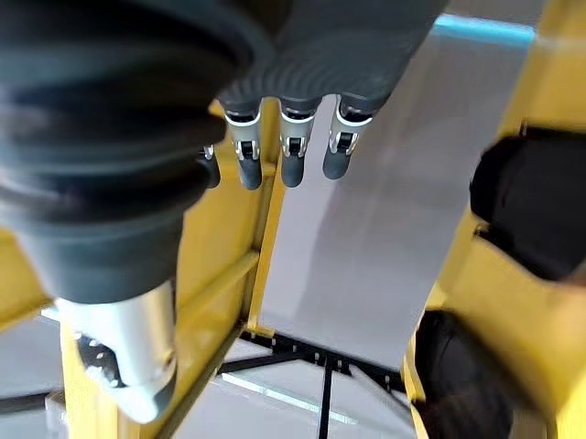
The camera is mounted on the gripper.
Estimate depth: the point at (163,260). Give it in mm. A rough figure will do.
70 mm.
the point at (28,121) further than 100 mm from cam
No.
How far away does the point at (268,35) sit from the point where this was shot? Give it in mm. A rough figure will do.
58 mm.
